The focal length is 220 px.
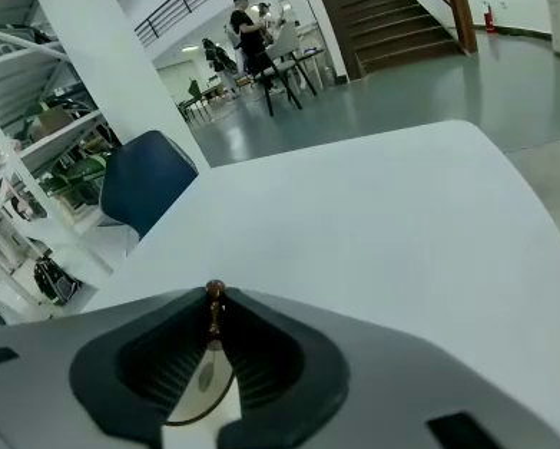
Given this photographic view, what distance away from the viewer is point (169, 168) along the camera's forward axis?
0.713 metres

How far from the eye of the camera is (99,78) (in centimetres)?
56.9

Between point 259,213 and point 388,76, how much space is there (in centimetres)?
234.7

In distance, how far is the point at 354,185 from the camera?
1.059 ft

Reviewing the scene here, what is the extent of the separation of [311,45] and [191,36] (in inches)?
186.96

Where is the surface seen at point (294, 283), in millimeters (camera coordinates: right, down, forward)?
(17, 65, 246)

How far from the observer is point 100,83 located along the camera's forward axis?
58.6 cm

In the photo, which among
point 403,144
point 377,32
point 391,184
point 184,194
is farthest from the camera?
point 377,32

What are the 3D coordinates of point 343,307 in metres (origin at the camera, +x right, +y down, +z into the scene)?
(0.062, 0.079, 0.211)

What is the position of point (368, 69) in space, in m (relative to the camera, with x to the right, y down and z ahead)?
(1.107, -1.675, 2.095)

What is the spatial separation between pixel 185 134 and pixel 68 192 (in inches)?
33.36

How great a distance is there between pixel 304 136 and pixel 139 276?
148.4 centimetres

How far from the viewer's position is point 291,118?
6.251ft

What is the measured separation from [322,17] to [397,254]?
2.608 m

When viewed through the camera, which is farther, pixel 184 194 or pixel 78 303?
pixel 78 303

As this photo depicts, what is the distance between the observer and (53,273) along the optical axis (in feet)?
3.895

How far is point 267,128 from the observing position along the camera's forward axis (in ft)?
6.446

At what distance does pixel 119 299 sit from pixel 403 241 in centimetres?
41.0

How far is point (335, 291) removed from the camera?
0.225 metres

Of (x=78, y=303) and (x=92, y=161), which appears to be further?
(x=78, y=303)

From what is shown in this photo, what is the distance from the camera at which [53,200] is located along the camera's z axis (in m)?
0.681

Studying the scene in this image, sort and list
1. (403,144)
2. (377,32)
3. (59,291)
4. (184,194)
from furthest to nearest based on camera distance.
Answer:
(377,32), (59,291), (184,194), (403,144)

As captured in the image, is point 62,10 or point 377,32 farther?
point 377,32
